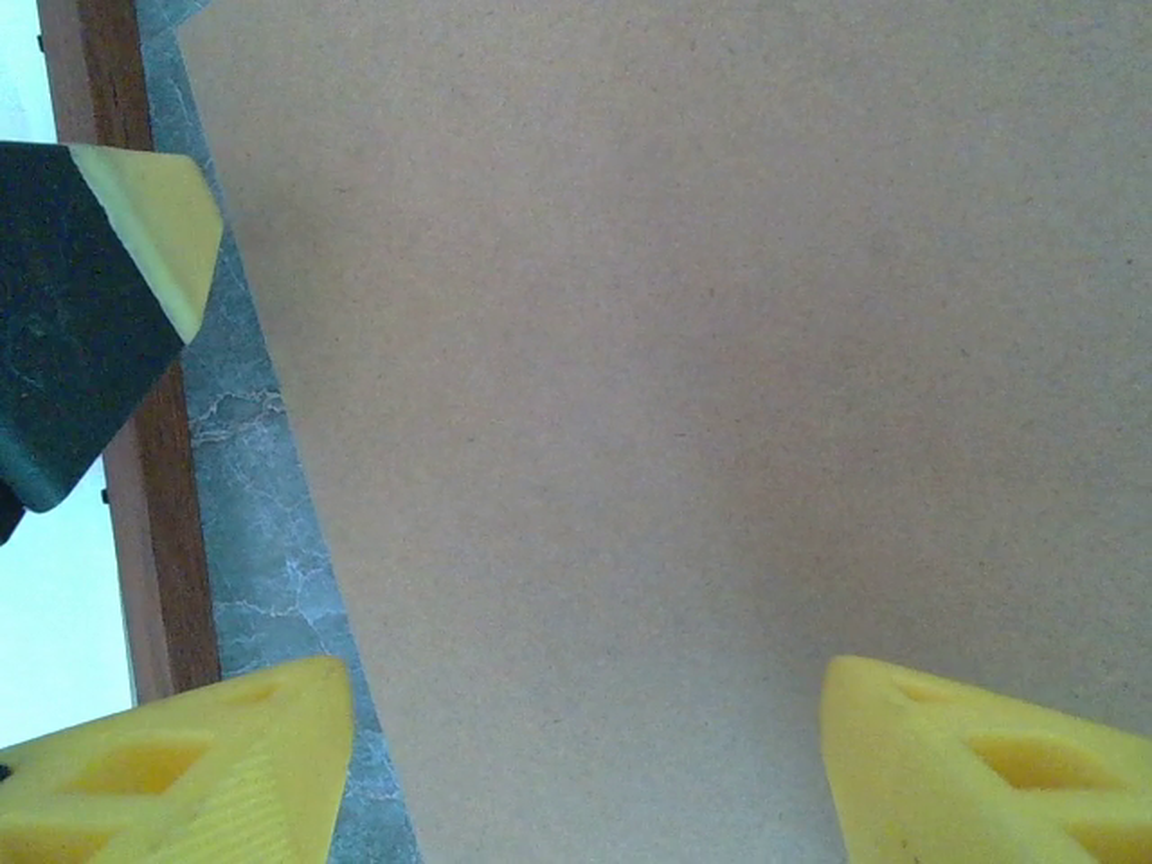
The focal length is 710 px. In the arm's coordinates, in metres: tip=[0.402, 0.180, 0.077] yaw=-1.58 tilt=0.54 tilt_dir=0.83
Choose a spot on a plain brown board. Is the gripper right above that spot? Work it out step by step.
Plain brown board: at (683, 359)
Spot straight below the gripper: (692, 575)
Offset right in the image ≈ -0.002 m
Offset up in the image ≈ 0.044 m
Image right, in the arm's axes = (cos(yaw), sin(yaw)) = (cos(-1.58), sin(-1.58)) = (-0.009, -1.000)
Image up, in the arm's axes = (-sin(yaw), cos(yaw)) = (1.000, -0.009)
Move = offset right × image right + offset up × image up = -0.002 × (-0.009, -1.000) + 0.044 × (1.000, -0.009) = (0.044, 0.002) m
Goal = tip + move = (0.402, 0.180) + (0.044, 0.002) = (0.446, 0.182) m
Length of the move = √(0.044² + 0.002²) = 0.044 m
Lined up (within 0.02 m)? 0.044 ≥ 0.02, so no
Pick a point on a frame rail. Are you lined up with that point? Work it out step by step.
Frame rail: at (135, 450)
Spot straight below the gripper: (692, 575)
Offset right in the image ≈ -0.147 m
Offset up in the image ≈ 0.019 m
Image right, in the arm's axes = (cos(yaw), sin(yaw)) = (cos(-1.58), sin(-1.58)) = (-0.009, -1.000)
Image up, in the arm's axes = (-sin(yaw), cos(yaw)) = (1.000, -0.009)
Move = offset right × image right + offset up × image up = -0.147 × (-0.009, -1.000) + 0.019 × (1.000, -0.009) = (0.020, 0.147) m
Goal = tip + move = (0.402, 0.180) + (0.020, 0.147) = (0.422, 0.327) m
Length of the move = √(0.020² + 0.147²) = 0.148 m
Lined up (within 0.02 m)? 0.148 ≥ 0.02, so no
